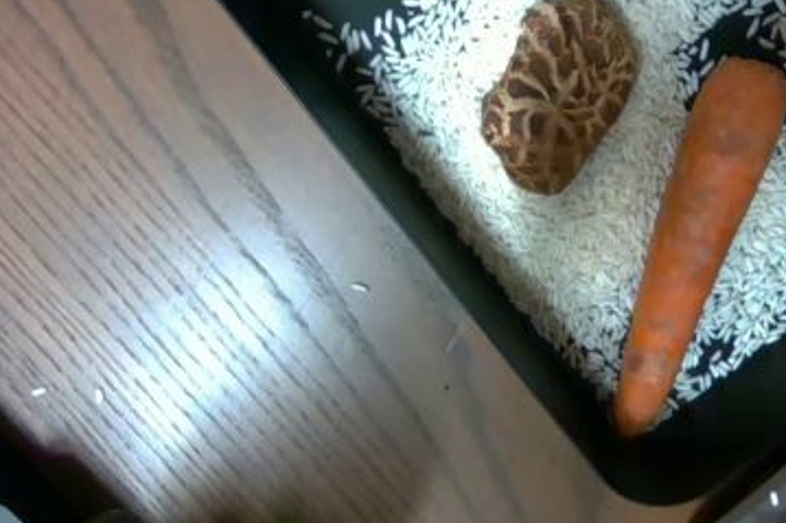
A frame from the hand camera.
1. Which direction of camera yaw, right or left, would take the black tray located at column 769, row 410 farther from the middle of the image?
left
2. Moving the black tray located at column 769, row 410 the least distance sideways to touch a side border, which border, right or left, would it touch?
right
